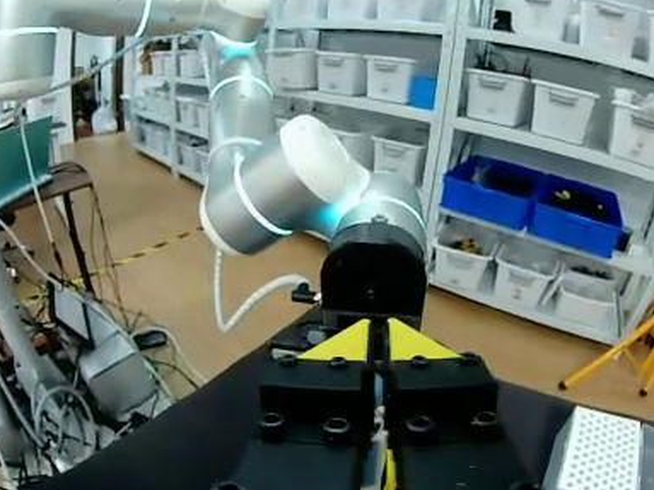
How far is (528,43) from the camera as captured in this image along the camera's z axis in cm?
111.7

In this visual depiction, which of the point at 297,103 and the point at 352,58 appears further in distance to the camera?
the point at 297,103

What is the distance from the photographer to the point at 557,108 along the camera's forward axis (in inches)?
45.64

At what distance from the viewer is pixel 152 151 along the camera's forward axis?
3.587 metres

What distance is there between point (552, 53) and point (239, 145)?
1785 millimetres

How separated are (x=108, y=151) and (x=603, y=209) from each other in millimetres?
5116

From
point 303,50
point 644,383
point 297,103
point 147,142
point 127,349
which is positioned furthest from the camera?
point 147,142

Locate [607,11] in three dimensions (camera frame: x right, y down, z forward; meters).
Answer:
(1.086, -0.897, 0.866)

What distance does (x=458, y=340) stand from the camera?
160.5 centimetres

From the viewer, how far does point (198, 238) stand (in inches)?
91.52

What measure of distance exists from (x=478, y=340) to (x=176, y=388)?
53.73 inches

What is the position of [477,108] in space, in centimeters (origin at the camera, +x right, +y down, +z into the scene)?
(66.1, -60.0, 141.7)

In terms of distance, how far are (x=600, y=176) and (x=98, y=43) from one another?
277.19 inches

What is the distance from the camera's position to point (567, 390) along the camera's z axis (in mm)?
1218

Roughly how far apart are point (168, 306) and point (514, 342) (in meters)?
1.724

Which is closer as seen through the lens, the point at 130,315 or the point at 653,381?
the point at 653,381

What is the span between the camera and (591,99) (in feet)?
3.412

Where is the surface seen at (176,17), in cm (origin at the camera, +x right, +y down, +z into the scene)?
(-25.9, -34.7, 46.0)

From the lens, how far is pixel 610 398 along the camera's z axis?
1.114 m

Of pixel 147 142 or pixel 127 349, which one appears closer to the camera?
pixel 127 349

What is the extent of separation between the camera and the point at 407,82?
159.2 cm

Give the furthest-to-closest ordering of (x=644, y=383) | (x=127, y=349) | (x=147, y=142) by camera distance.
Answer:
(x=147, y=142) > (x=644, y=383) > (x=127, y=349)

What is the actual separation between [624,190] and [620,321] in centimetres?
72.8
